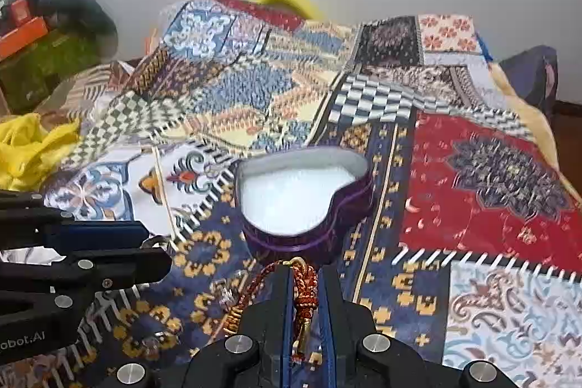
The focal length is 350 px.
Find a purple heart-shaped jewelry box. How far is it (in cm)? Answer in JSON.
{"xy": [317, 245], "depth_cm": 19.7}
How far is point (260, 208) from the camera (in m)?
0.221
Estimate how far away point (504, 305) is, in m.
0.154
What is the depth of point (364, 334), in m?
0.080
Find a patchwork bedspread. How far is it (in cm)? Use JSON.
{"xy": [478, 255], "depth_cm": 18.8}
